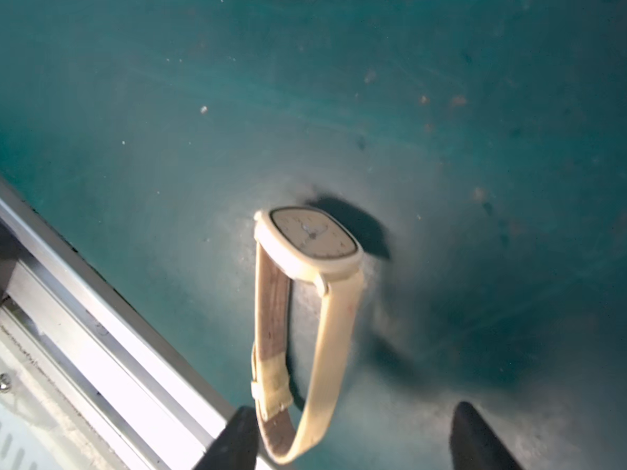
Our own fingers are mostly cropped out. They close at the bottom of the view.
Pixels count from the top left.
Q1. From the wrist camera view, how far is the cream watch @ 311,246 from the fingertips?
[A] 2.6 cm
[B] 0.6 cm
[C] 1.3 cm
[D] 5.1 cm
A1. D

